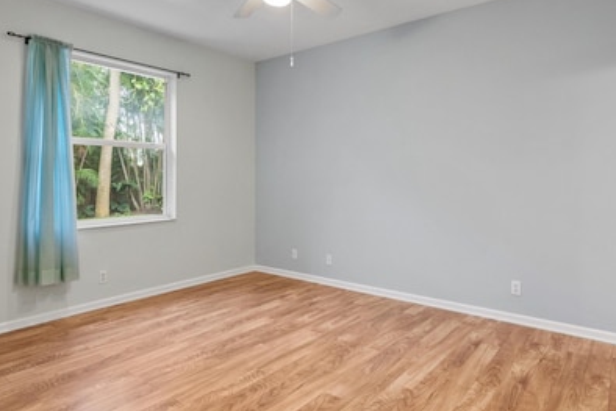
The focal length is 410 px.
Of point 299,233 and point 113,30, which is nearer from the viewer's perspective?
point 113,30

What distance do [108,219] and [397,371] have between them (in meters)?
3.18

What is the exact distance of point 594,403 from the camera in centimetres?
232

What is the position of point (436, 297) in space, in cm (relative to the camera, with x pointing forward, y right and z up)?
(405, 126, -88)

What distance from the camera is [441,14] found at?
12.6 ft

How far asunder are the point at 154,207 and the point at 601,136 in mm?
4340

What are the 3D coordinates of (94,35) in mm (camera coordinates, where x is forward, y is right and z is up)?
(3836, -2043, 1644)

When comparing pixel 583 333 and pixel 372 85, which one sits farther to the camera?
pixel 372 85

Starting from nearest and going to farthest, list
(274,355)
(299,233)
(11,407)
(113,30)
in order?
(11,407) < (274,355) < (113,30) < (299,233)

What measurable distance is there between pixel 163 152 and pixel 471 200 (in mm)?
3346

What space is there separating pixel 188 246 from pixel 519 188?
3543 mm

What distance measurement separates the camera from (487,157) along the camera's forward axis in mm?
3673

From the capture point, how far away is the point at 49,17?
352 cm

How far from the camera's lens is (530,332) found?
3394 mm

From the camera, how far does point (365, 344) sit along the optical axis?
3.17 metres

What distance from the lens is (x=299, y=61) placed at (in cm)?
501

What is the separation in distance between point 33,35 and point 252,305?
3106 millimetres

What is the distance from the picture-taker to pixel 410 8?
369 cm

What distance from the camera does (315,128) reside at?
16.2ft

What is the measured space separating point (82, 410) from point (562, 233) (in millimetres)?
3546

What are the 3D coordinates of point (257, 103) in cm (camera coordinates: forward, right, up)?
(551, -69, 140)

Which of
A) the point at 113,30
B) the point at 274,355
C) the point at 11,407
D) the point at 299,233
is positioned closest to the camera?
the point at 11,407
